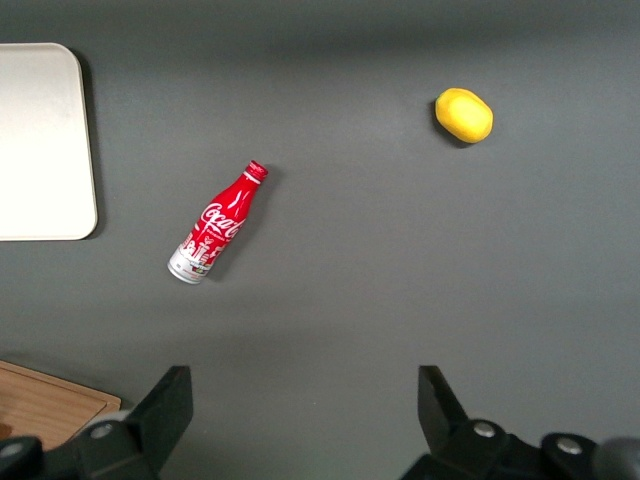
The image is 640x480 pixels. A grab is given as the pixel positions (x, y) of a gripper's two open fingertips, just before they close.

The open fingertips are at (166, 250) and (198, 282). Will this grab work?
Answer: No

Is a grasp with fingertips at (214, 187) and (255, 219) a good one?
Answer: Yes

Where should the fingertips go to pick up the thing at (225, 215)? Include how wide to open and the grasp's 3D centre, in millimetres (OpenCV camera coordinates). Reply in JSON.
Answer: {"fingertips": [[202, 205], [243, 237]], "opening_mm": 74, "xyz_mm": [-145, -28, 553]}

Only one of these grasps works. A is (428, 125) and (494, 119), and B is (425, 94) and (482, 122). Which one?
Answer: A

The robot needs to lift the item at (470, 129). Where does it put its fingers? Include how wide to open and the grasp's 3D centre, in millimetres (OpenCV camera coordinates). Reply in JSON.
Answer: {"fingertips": [[444, 141], [479, 92]], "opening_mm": 79, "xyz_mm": [187, -169, 523]}

